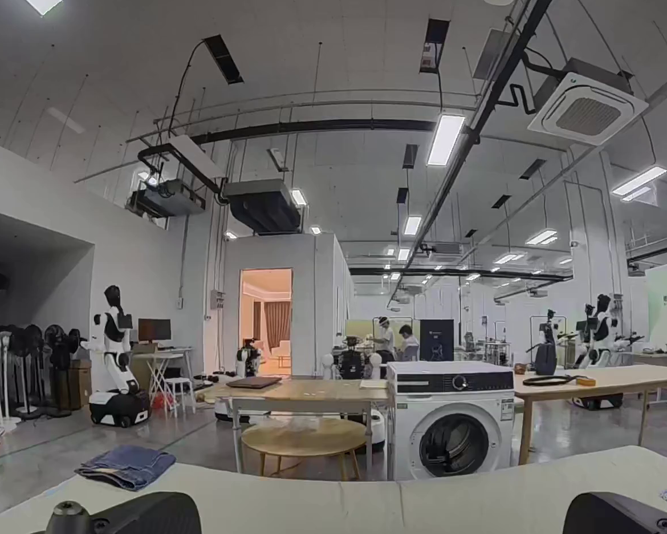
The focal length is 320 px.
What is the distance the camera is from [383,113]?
6012 millimetres

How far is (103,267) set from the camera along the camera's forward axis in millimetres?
4336

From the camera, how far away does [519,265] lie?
847.1cm

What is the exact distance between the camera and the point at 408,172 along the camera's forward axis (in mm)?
8324

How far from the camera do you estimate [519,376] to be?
69.33 inches

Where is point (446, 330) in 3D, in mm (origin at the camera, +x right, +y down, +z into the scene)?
(2913, 1599, 7946)

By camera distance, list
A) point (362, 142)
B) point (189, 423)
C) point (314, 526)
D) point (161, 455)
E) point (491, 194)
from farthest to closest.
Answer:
point (491, 194) → point (362, 142) → point (189, 423) → point (161, 455) → point (314, 526)

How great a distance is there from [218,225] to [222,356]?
2693 millimetres

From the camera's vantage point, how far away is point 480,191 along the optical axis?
29.130 feet

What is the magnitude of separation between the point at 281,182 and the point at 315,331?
2925mm

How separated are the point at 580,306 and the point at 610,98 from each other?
492.6 centimetres

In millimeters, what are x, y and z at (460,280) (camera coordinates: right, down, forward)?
(3454, 290, 8462)

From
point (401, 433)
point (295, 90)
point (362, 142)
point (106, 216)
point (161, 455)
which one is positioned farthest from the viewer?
point (362, 142)

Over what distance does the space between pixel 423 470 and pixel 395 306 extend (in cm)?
757.8

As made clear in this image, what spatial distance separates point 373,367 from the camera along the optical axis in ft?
9.04

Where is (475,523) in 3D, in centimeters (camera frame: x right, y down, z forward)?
(31.9, 58.3, 53.3)

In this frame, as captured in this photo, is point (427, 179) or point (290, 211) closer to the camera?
point (290, 211)

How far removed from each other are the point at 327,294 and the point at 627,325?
643.6 cm

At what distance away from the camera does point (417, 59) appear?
461.0 centimetres

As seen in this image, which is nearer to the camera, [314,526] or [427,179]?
[314,526]

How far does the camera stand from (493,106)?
332.8 centimetres

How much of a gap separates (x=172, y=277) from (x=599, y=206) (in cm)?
904.1

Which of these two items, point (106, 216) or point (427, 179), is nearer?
point (106, 216)
